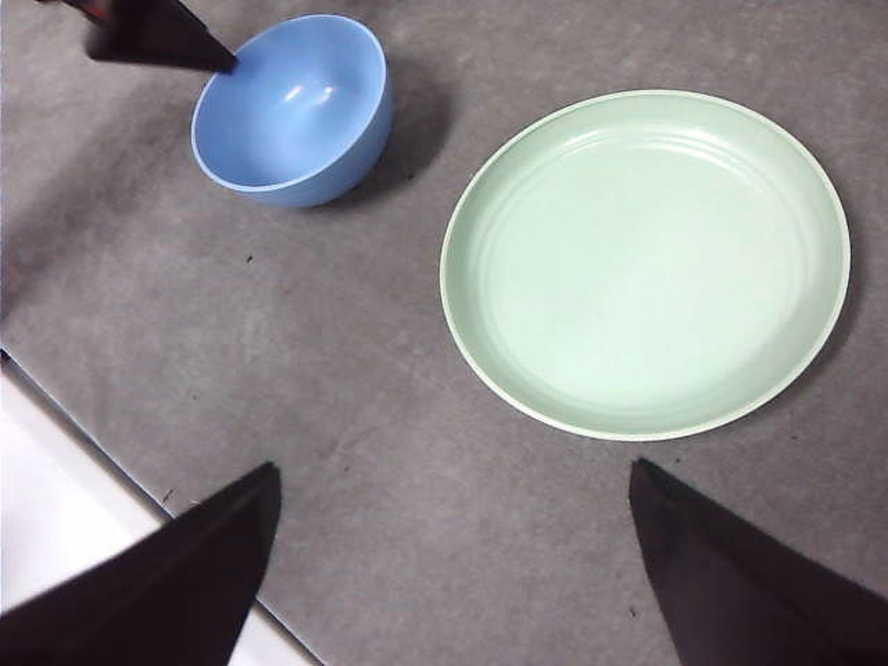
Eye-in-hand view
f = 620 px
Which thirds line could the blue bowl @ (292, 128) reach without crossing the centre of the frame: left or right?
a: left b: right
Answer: a: left
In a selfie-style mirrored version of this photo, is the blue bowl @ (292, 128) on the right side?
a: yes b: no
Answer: a: yes
